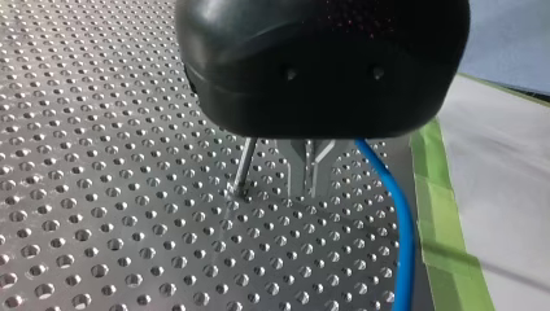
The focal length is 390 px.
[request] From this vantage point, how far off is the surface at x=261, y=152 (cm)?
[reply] About 35.0 centimetres
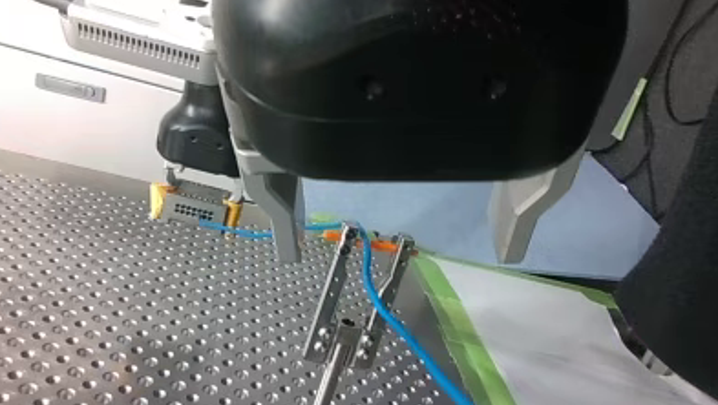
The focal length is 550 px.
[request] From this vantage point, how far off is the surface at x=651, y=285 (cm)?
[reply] About 74.4 centimetres
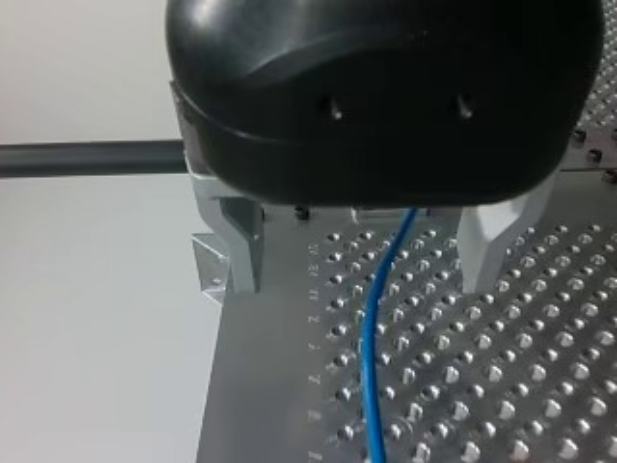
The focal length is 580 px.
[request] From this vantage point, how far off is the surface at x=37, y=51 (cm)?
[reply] About 158.3 centimetres
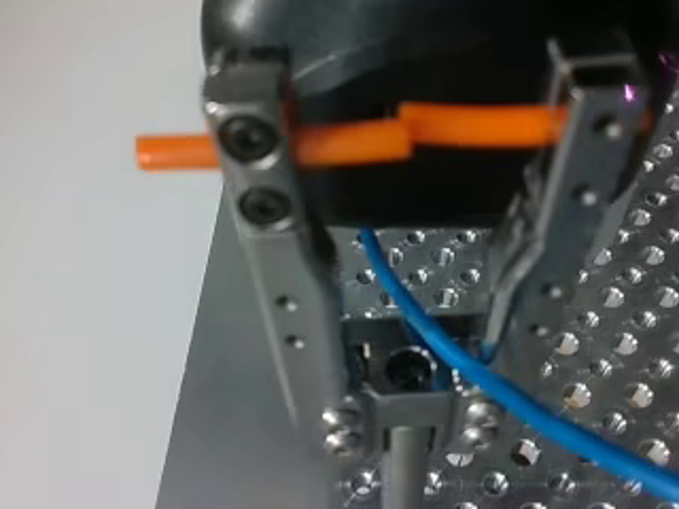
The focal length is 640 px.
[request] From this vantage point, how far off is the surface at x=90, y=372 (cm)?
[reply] About 23.0 centimetres
